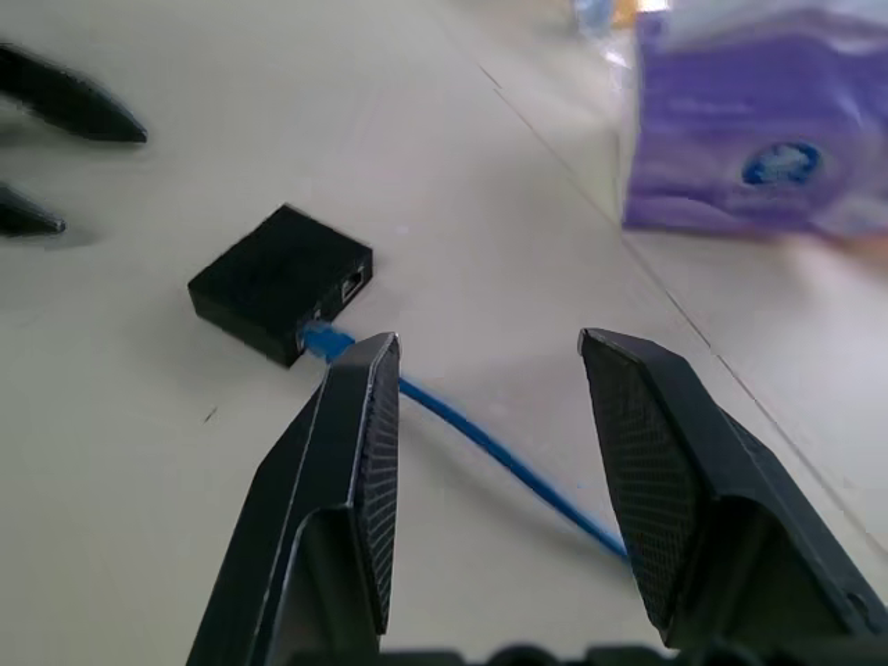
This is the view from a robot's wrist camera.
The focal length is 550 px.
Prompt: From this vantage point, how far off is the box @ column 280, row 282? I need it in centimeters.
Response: 20.0 cm

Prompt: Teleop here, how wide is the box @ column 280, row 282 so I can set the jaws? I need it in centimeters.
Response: 5.6 cm

